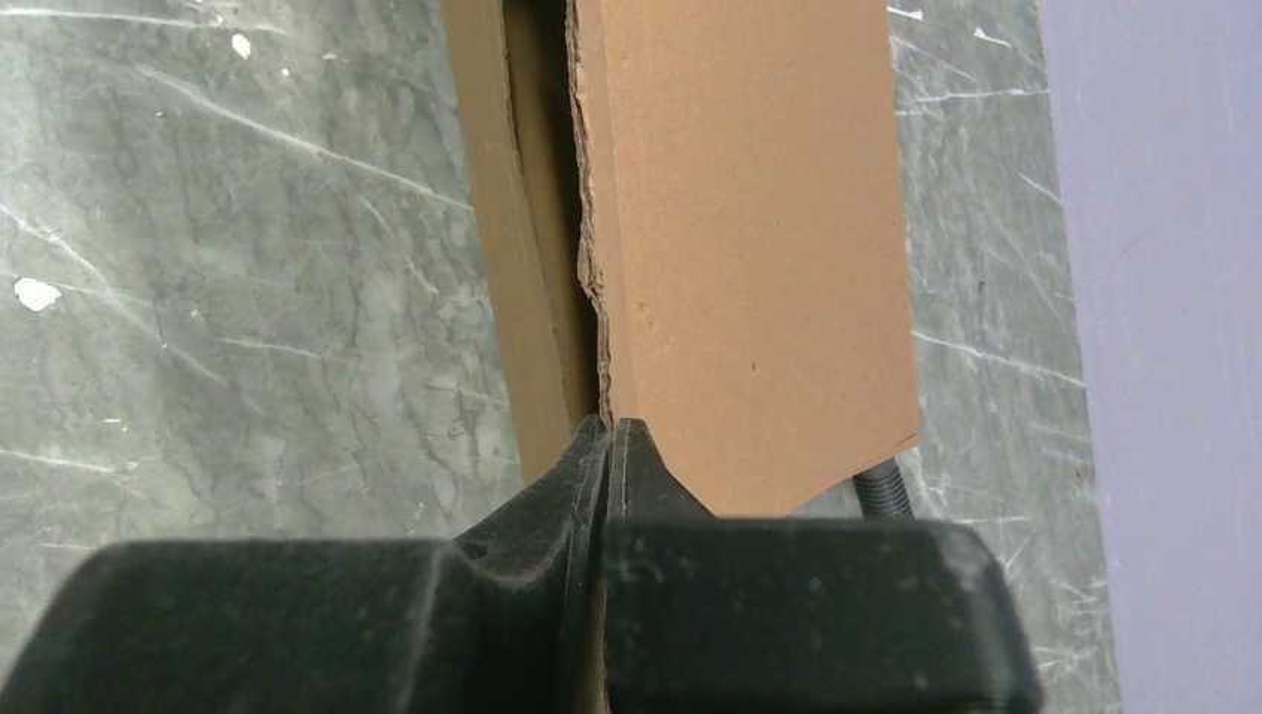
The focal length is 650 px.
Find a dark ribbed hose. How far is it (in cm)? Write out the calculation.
Location: (892, 491)
Endpoints: (858, 501), (904, 487)
Size in pixels = √((904 - 858)² + (501 - 487)²) = 48 px
Real size ≈ 2.6 cm
Depth = focal length × real size / size in pixels = 650 × 2.6 / 48 = 35.2 cm
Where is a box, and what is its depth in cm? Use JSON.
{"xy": [680, 133], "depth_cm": 21.4}
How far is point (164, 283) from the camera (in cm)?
21.3
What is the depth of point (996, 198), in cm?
47.5
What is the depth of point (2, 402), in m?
0.191
